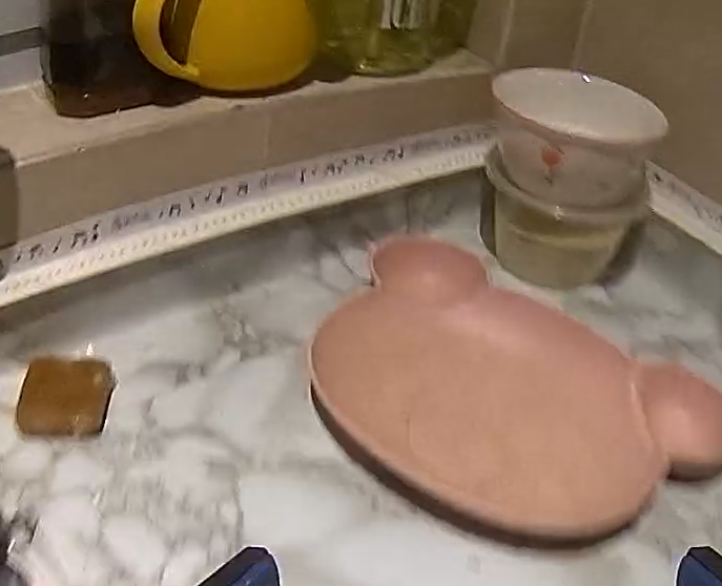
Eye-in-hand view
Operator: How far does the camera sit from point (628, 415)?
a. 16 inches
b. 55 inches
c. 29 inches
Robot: a
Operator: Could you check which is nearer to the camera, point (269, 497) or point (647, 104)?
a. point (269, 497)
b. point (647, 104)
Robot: a
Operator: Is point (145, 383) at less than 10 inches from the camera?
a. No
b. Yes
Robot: a
